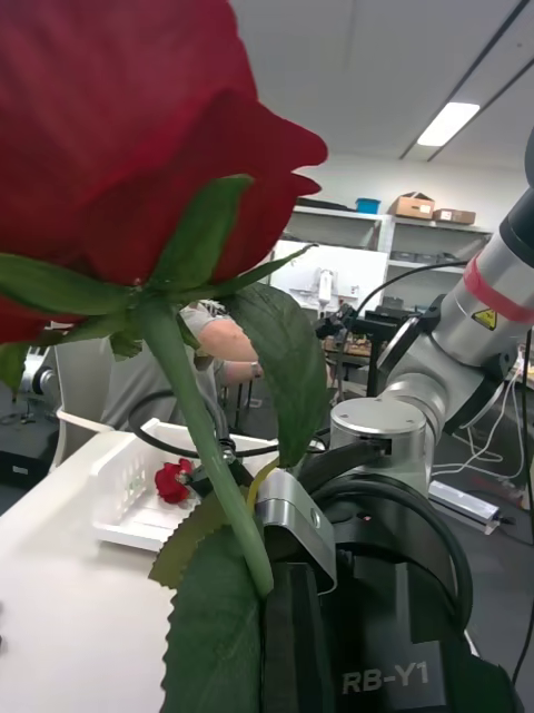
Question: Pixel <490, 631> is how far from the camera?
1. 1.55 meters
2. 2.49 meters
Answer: 1

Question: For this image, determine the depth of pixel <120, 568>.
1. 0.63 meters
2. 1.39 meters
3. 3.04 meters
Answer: 1

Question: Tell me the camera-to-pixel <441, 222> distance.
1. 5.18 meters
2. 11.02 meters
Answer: 1

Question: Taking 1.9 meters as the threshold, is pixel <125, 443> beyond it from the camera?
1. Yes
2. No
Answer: 2

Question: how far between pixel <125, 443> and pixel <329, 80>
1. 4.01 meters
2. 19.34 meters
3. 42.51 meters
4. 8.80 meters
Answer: 1

